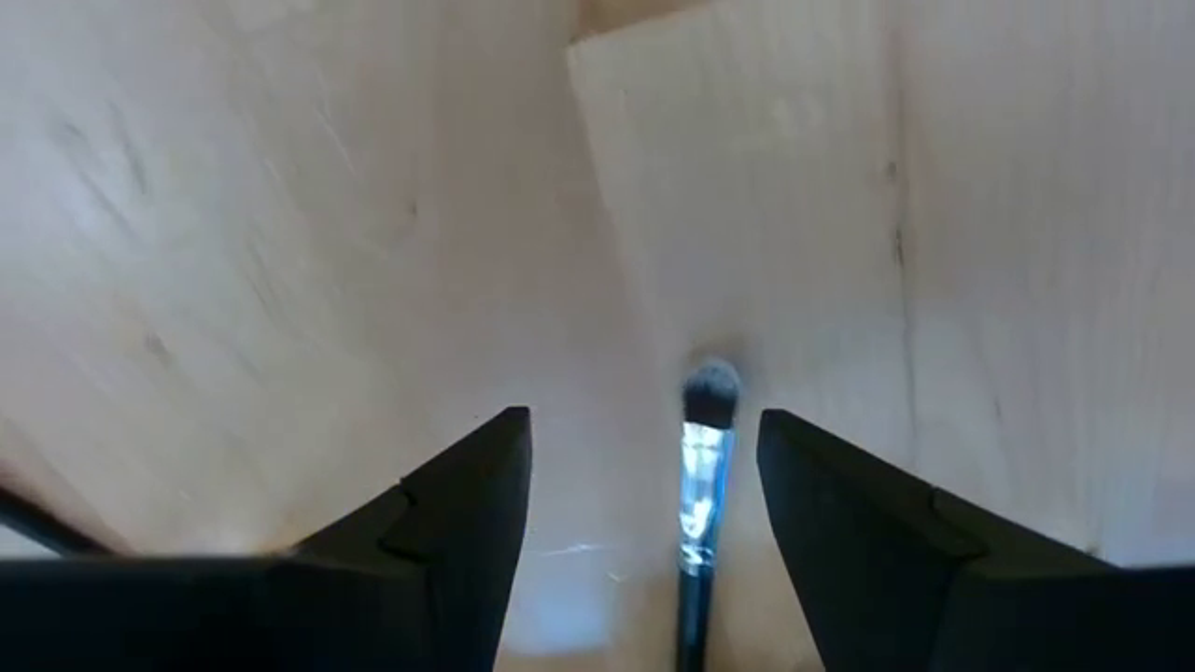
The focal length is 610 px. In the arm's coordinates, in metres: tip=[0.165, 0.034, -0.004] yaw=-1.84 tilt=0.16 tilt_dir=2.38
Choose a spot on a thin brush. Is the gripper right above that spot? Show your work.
Thin brush: at (701, 490)
Going straight down, the gripper lands at: (652, 395)
Error right in the picture ≈ 0.011 m
Error up in the picture ≈ -0.023 m
Picture right, in the arm's axes = (cos(yaw), sin(yaw)) = (cos(-1.84), sin(-1.84)) = (-0.266, -0.964)
Picture up, in the arm's axes = (-sin(yaw), cos(yaw)) = (0.964, -0.266)
Move = error right * picture right + error up * picture up = 0.011 * (-0.266, -0.964) + (-0.023) * (0.964, -0.266) = (-0.025, -0.004) m
New position = tip + move = (0.165, 0.034) + (-0.025, -0.004) = (0.140, 0.030) m
Distance to move = sqrt((-0.025)^2 + (-0.004)^2) = 0.025 m
Lined up (within 0.02 m)? 0.025 >= 0.02, so no
